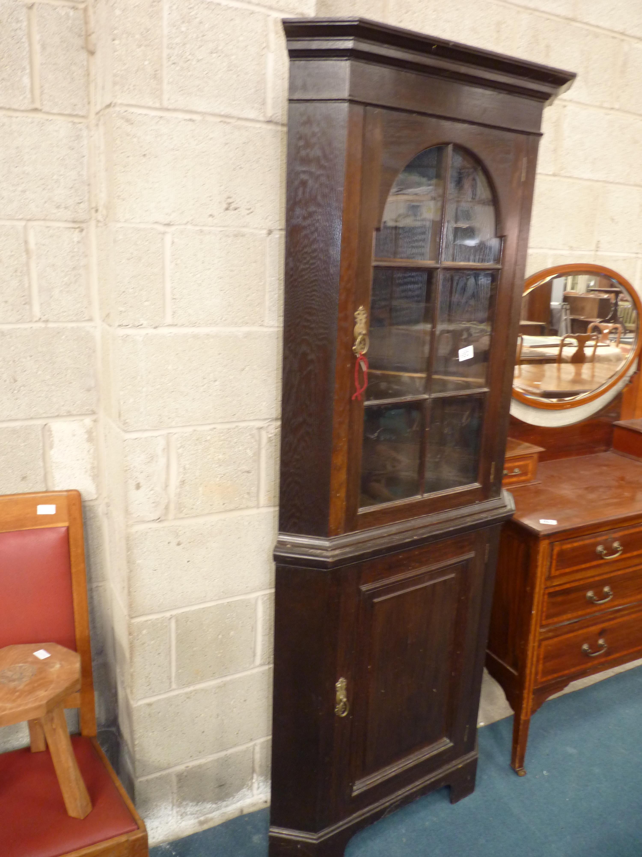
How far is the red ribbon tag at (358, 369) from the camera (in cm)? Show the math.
Opposite edges: (363, 354), (358, 400)
Physical size ≈ 9.9 cm
Apparent size = √((363 - 358)² + (400 - 354)²) = 46 px
Focal length ≈ 660 px
Distance = focal length · physical size / apparent size = 660 · 9.9 / 46 = 142.0 cm
